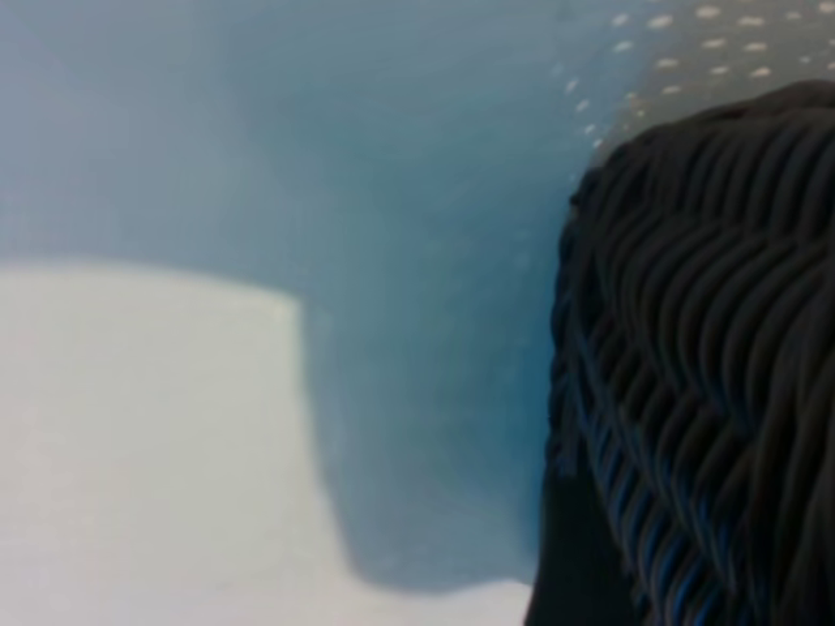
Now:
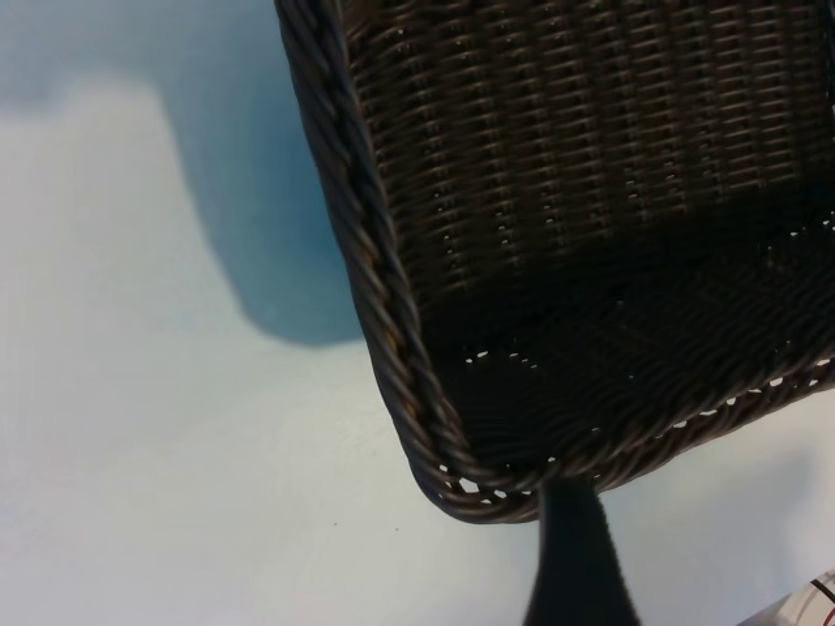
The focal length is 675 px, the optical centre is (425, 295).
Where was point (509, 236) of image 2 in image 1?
out of view
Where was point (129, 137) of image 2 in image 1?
out of view
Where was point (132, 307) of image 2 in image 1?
out of view
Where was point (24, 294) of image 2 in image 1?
out of view
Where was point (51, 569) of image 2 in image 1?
out of view
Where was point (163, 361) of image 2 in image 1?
out of view
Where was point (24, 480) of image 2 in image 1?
out of view
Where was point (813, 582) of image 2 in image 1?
out of view
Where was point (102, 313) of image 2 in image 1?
out of view
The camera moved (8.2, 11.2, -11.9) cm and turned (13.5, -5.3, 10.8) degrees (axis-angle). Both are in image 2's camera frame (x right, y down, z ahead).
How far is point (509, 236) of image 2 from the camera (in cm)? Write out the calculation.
In image 1: out of view, so can't triangulate
Estimated depth ~ 21.3 cm
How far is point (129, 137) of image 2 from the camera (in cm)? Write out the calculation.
In image 1: out of view, so can't triangulate
Estimated depth ~ 17.6 cm
